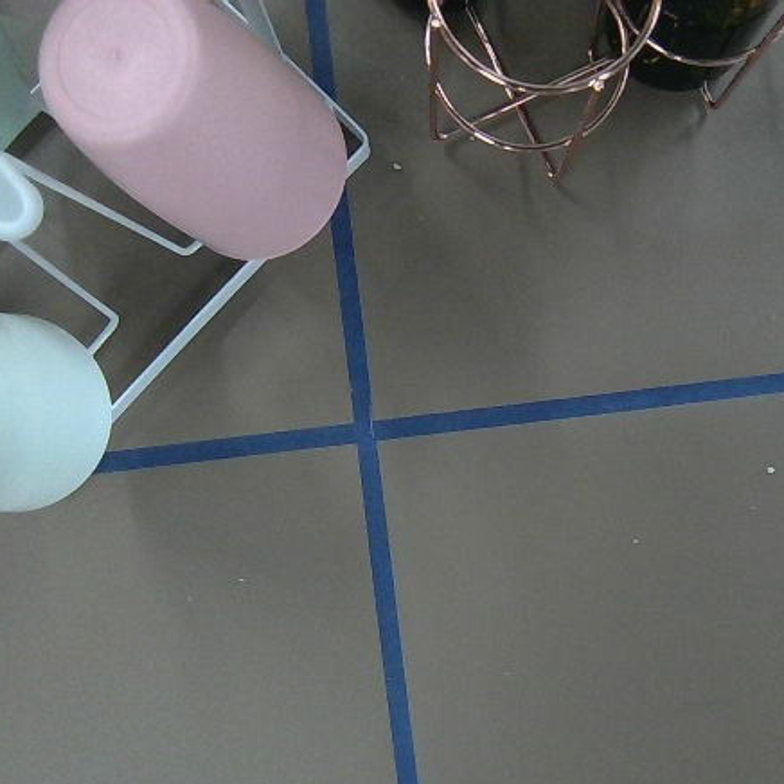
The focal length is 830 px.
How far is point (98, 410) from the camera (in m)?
0.312
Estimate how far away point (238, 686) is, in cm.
40.1
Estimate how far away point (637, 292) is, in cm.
41.1
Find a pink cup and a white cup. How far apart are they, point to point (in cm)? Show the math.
Pink cup: at (187, 112), depth: about 25.0 cm
White cup: at (2, 396), depth: about 26.5 cm
Gap in the image plane: about 10.6 cm
Depth gap = 26.5 - 25.0 = 1.5 cm
Total distance = sqrt(gap in the image plane^2 + depth gap^2) = sqrt(10.6^2 + 1.5^2) = 10.7 cm
